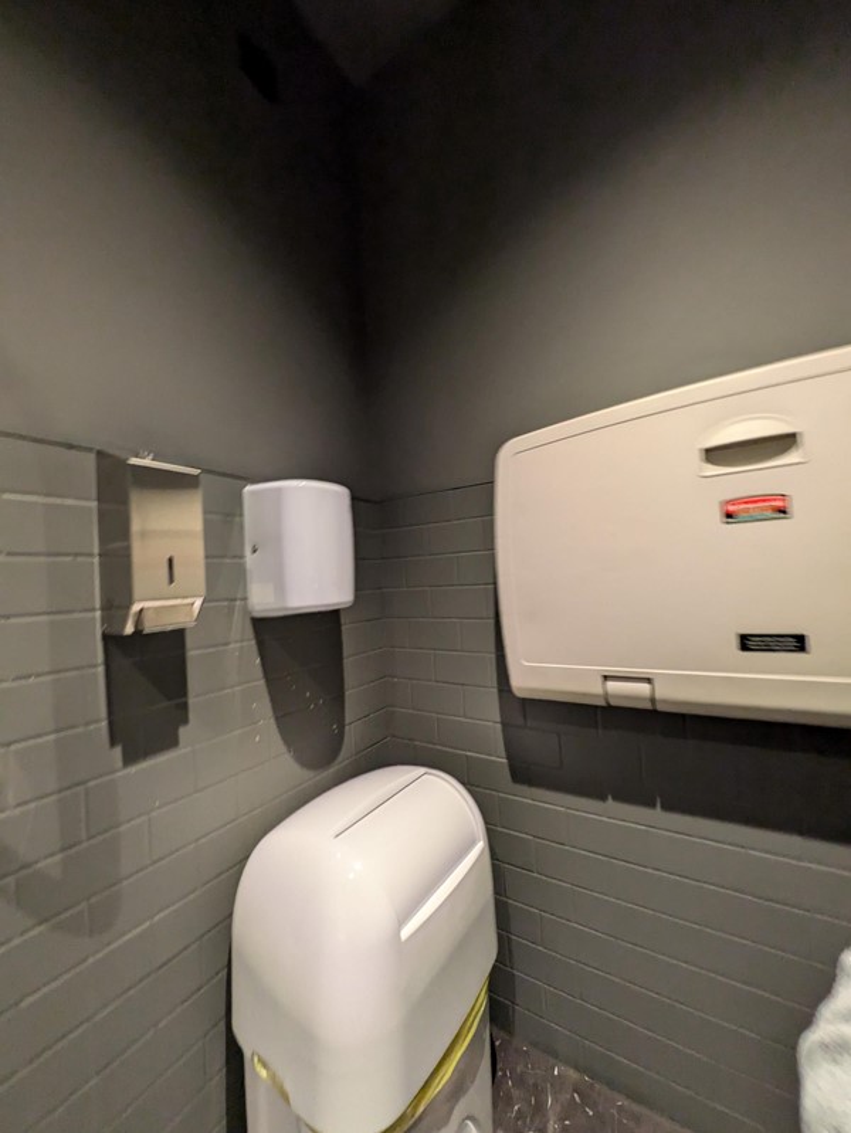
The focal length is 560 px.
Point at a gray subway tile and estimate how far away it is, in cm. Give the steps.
Pixel: (82, 871)
Edge pixels: (20, 902), (146, 838)
Apparent size = sqrt((146 - 20)^2 + (902 - 838)^2) = 141 px
True size: about 17.9 cm
Distance = focal length * true size / apparent size = 560 * 17.9 / 141 = 71.1 cm
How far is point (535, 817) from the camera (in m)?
1.034
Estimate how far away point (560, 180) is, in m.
0.984
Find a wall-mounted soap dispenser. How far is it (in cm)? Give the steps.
Pixel: (149, 545)
Edge pixels: (145, 460), (153, 631)
Apparent size = sqrt((153 - 145)^2 + (631 - 460)^2) = 171 px
True size: about 22.8 cm
Distance = focal length * true size / apparent size = 560 * 22.8 / 171 = 74.7 cm
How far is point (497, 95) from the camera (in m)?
1.051
